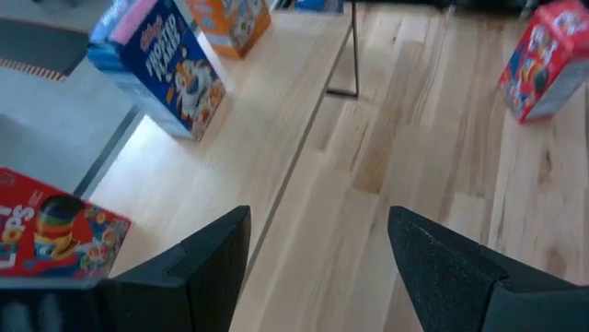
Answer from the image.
Measured in 3D, the distance from the spot at 235,278 to the spot at 30,235 is 7.9 in.
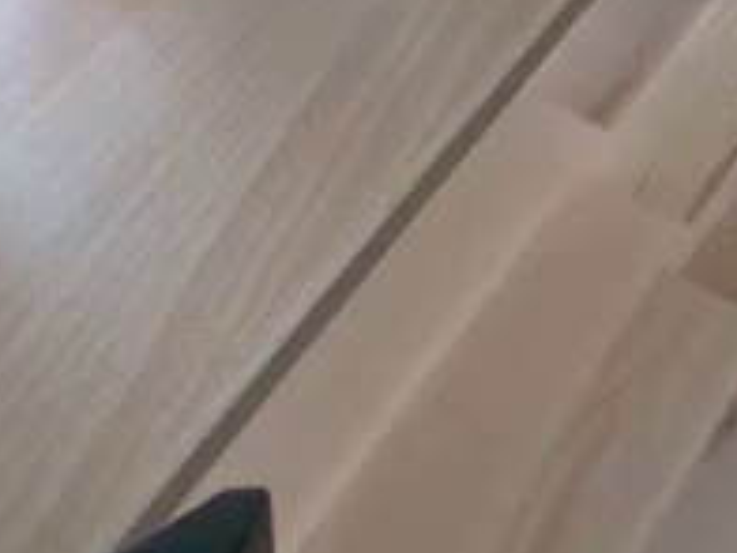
Measured in 3D, the distance from the spot at 332,509 to the spot at 306,543 is 0.5 in.
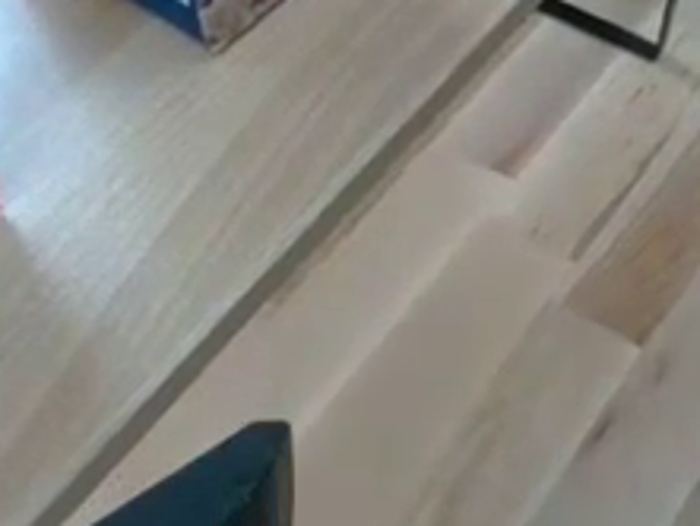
Measured in 3D, the distance from the spot at 657,121 to the spot at 666,404 is 5.9 in.
